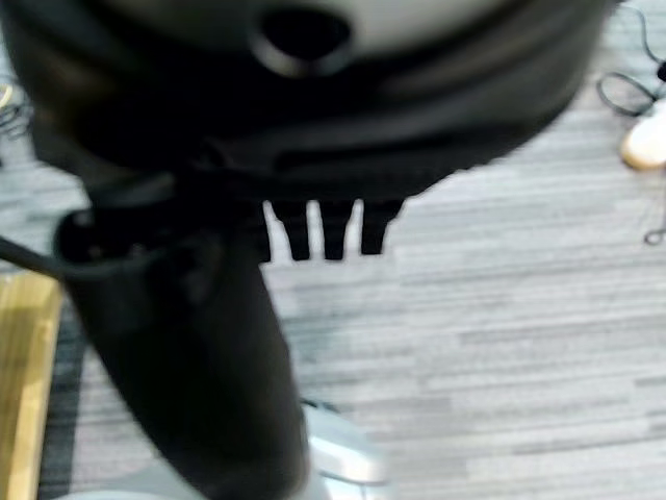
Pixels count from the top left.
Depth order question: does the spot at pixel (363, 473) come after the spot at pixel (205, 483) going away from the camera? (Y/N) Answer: Y
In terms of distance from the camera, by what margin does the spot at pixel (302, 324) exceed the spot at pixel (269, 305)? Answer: ~49.3 cm
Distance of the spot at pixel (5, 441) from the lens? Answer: ~41.1 cm
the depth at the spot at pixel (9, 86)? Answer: ~75.1 cm
